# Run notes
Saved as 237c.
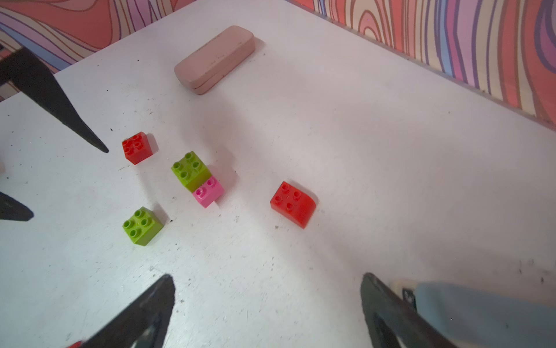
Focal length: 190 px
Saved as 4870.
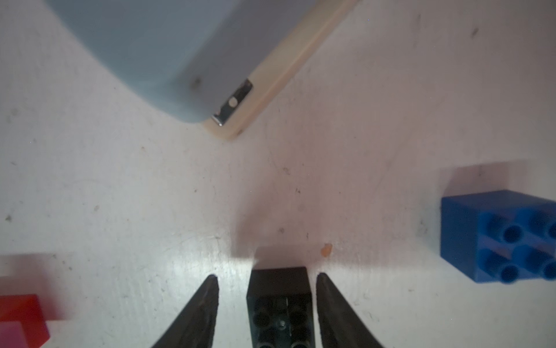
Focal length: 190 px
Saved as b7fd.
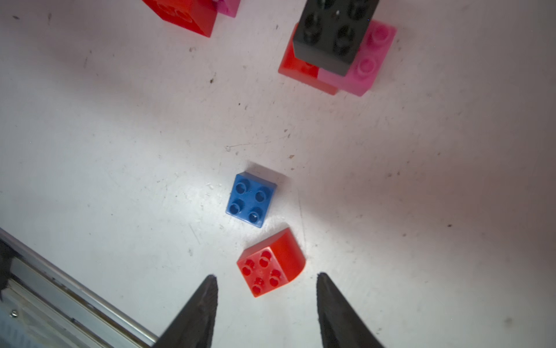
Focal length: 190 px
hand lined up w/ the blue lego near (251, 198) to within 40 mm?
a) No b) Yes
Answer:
b
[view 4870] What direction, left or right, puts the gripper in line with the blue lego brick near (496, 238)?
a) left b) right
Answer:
b
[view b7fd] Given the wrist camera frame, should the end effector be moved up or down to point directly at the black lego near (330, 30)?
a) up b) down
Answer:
a
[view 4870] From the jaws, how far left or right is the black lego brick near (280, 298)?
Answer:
5 mm right
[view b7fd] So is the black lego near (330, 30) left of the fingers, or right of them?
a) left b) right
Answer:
b
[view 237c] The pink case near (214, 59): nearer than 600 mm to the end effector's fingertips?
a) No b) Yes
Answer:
b
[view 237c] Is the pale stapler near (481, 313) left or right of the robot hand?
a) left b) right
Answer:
b
